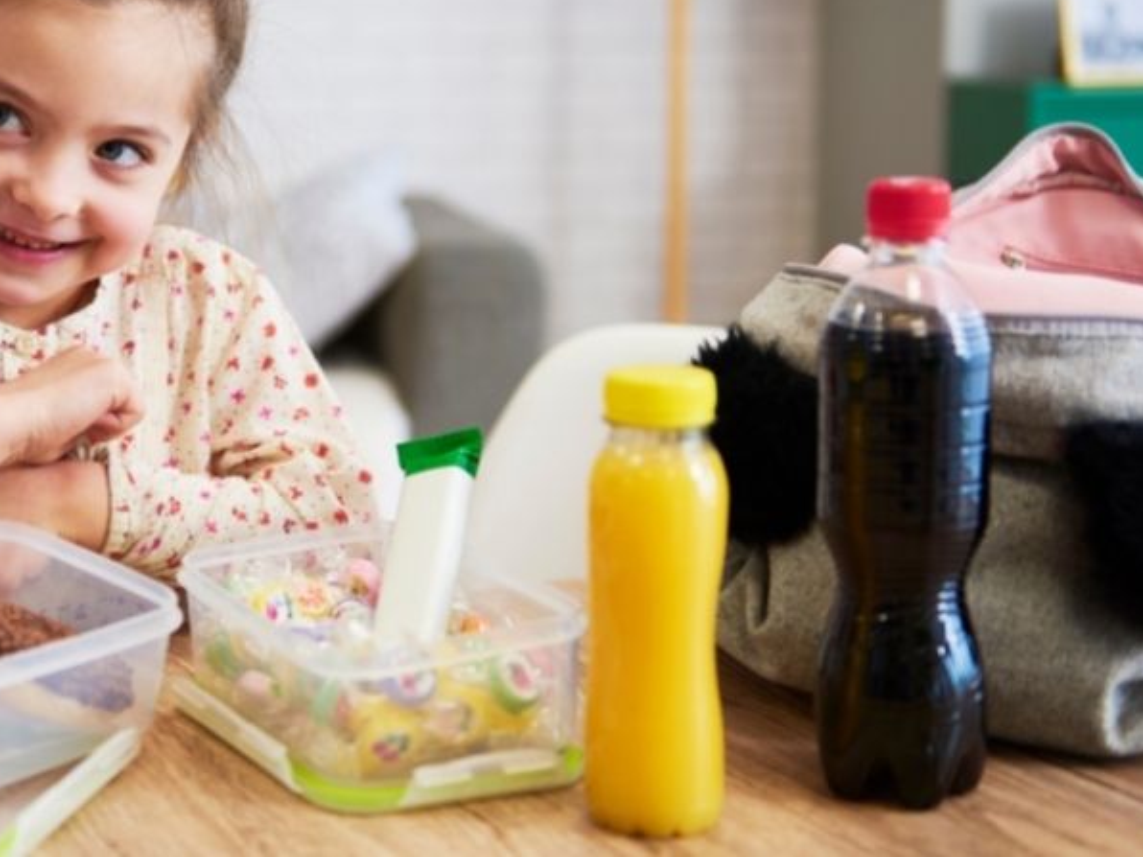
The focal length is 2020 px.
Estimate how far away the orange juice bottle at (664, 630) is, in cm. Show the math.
Endpoints: (658, 363), (652, 838)
True size ≈ 20.9 cm
Apparent size = √((658 - 652)² + (838 - 363)²) = 475 px
Distance = focal length · true size / apparent size = 2020 · 20.9 / 475 = 88.9 cm
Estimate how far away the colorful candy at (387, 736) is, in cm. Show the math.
Endpoints: (386, 701), (386, 771)
True size ≈ 3.3 cm
Apparent size = 771 - 701 = 70 px
Distance = focal length · true size / apparent size = 2020 · 3.3 / 70 = 95.2 cm
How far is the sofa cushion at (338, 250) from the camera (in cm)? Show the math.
Endpoints: (260, 260), (403, 179)
True size ≈ 27.0 cm
Apparent size = √((403 - 260)² + (260 - 179)²) = 164 px
Distance = focal length · true size / apparent size = 2020 · 27.0 / 164 = 332.6 cm
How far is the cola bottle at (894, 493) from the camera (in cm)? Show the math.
Endpoints: (906, 177), (902, 806)
True size ≈ 28.8 cm
Apparent size = √((906 - 902)² + (806 - 177)²) = 629 px
Distance = focal length · true size / apparent size = 2020 · 28.8 / 629 = 92.5 cm
